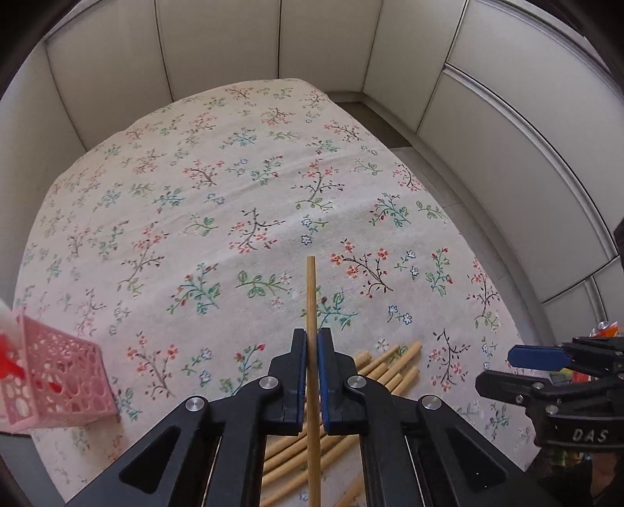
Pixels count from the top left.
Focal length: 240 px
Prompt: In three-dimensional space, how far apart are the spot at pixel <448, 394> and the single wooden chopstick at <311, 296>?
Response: 15 cm

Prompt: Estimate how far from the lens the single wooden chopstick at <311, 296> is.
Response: 14 cm

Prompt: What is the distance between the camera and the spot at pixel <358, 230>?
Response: 22 cm

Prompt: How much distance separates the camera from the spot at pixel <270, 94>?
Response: 33 cm

